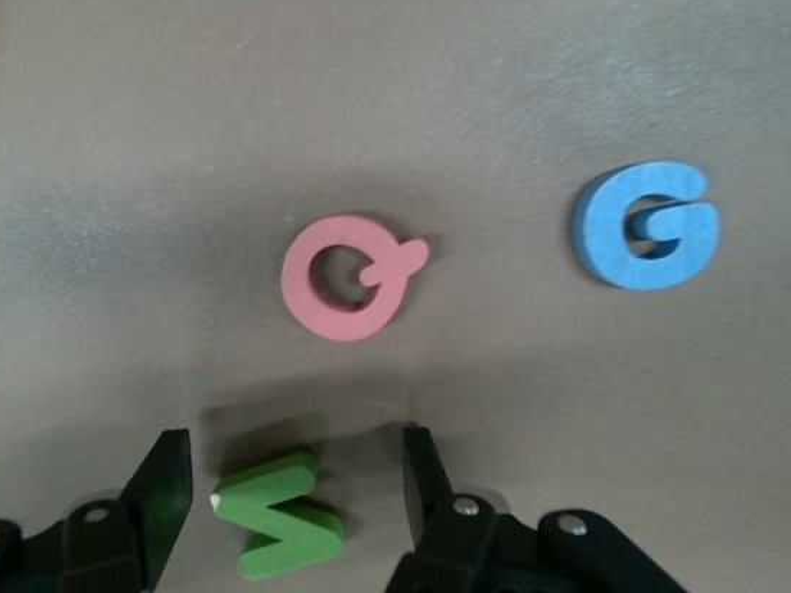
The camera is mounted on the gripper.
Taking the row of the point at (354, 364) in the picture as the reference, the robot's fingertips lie below it.
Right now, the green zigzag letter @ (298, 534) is 0.9 in from the gripper tips.
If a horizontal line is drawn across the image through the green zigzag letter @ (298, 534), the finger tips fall above it.
